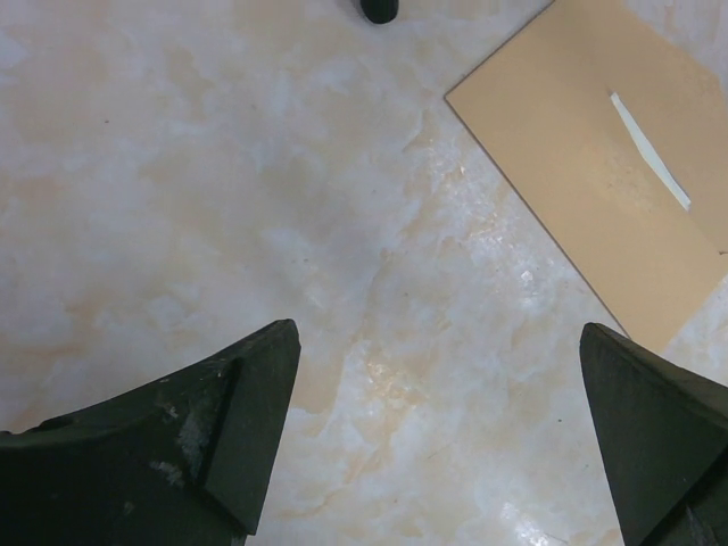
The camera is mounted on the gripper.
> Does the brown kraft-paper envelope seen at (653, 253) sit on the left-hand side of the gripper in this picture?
no
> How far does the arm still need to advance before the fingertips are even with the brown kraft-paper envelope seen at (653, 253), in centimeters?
14.1 cm
